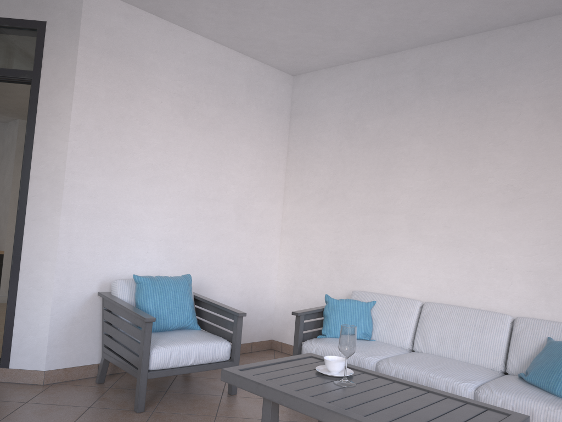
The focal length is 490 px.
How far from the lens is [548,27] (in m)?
3.51

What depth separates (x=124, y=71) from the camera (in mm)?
3817

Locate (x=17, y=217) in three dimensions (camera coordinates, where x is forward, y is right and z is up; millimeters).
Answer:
(3475, -1879, -49)

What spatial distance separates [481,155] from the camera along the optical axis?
3753mm

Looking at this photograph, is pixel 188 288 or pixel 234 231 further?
pixel 234 231

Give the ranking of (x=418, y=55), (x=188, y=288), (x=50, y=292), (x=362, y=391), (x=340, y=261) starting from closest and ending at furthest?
(x=362, y=391) → (x=50, y=292) → (x=188, y=288) → (x=418, y=55) → (x=340, y=261)

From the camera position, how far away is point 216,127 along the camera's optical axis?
14.7ft

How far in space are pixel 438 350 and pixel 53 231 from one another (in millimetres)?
2893

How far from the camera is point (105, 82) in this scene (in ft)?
12.2

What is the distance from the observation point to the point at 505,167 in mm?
3625

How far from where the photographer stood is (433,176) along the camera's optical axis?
4.01 m

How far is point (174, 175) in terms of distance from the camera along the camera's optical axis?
4.17 metres

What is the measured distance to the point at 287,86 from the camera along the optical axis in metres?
5.17

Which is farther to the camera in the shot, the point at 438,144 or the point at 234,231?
the point at 234,231

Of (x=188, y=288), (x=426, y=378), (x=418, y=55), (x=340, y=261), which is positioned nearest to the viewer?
(x=426, y=378)

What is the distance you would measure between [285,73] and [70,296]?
3058mm

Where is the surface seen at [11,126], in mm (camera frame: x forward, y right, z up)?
(7381, -4082, 1278)

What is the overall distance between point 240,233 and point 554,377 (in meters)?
2.87

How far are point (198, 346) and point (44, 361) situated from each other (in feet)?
3.63

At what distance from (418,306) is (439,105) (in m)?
1.65

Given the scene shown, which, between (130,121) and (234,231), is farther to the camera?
(234,231)

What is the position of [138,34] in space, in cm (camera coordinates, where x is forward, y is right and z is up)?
(390, -114, 141)

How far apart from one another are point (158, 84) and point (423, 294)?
2778 millimetres
